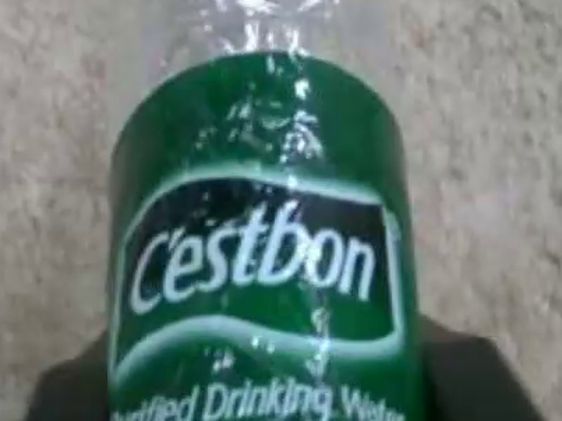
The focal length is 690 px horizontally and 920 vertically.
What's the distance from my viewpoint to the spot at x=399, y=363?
Looks like 8.9 centimeters.
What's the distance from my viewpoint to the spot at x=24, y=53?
Looks like 16.6 centimeters.
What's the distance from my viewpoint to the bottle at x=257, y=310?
Looks like 8.3 centimeters.
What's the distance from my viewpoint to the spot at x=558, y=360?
Looks like 16.1 centimeters.
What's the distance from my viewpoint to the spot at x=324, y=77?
Looks like 9.7 centimeters.
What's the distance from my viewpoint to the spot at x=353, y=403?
Looks like 8.3 centimeters.
